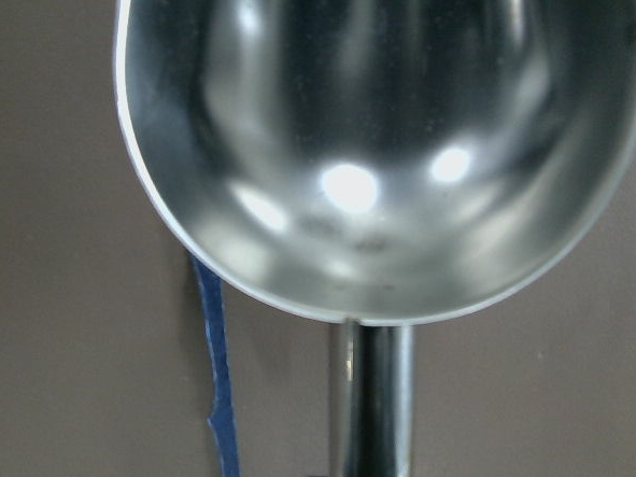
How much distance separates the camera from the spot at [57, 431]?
about 18.1 cm
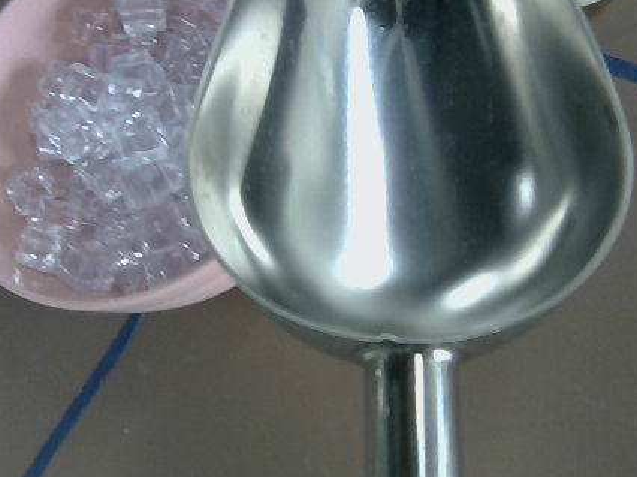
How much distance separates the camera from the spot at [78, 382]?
about 39.7 cm
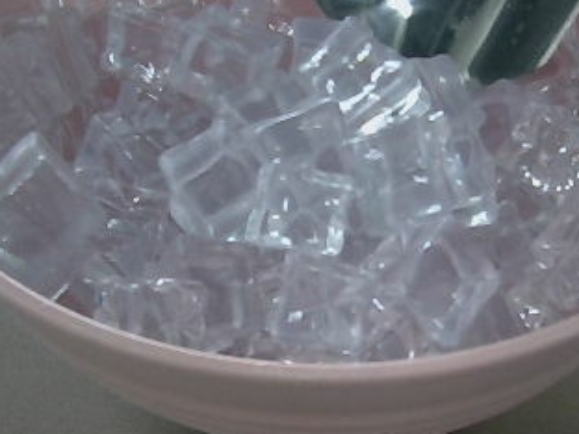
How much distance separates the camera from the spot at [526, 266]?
about 19.3 cm
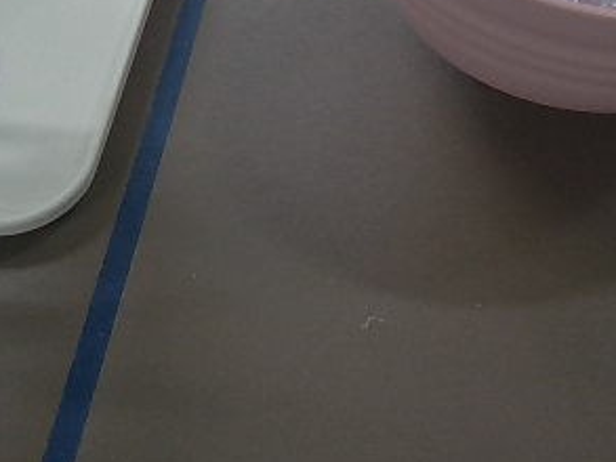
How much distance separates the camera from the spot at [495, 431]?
about 31.5 cm
